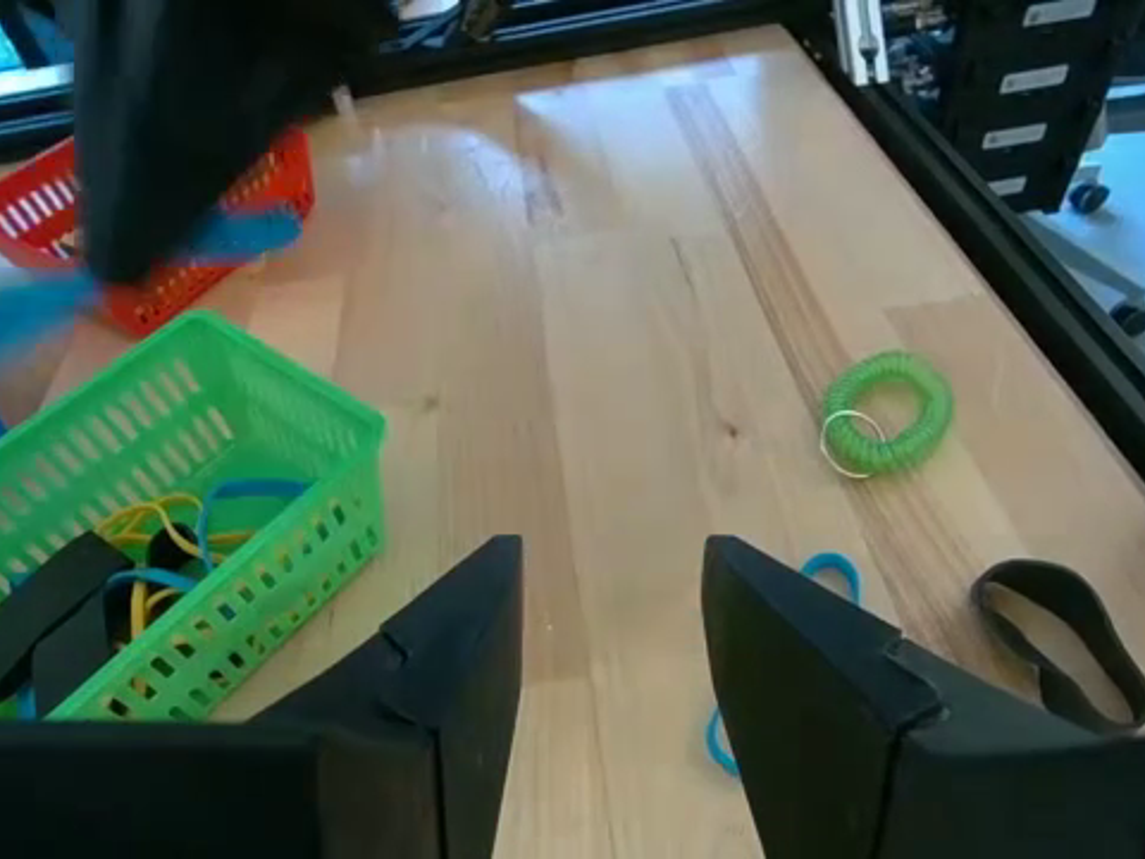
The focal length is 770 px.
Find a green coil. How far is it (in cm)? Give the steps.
Pixel: (869, 454)
Edges: (845, 374), (927, 456)
Size in pixels = √((927 - 845)² + (456 - 374)²) = 116 px
True size ≈ 4.3 cm
Depth = focal length × true size / size in pixels = 770 × 4.3 / 116 = 28.5 cm
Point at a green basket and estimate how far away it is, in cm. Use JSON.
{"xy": [206, 413], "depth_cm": 30.1}
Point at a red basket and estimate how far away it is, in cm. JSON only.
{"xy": [20, 211], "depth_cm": 40.2}
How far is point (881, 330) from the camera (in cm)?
31.8
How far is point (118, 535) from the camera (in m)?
0.276
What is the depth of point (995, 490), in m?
0.260
